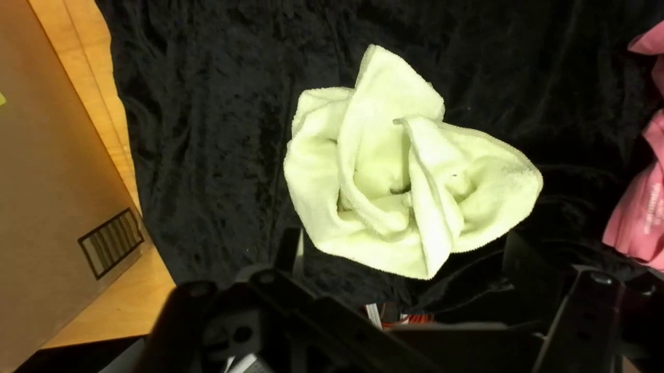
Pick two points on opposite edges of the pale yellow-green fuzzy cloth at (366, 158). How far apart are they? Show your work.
Real size ≈ 19.3 cm
Endpoints: (297, 104), (479, 247)
Size in pixels = √((479 − 297)² + (247 − 104)²) = 231 px
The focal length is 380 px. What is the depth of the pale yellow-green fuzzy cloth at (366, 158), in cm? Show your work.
Depth = focal length × real size / size in pixels = 380 × 19.3 / 231 = 31.7 cm
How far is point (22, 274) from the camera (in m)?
0.248
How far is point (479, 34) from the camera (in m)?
0.320
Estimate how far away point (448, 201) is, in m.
0.300
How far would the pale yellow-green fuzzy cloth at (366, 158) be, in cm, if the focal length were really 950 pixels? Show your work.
Depth = focal length × real size / size in pixels = 950 × 19.3 / 231 = 79.4 cm
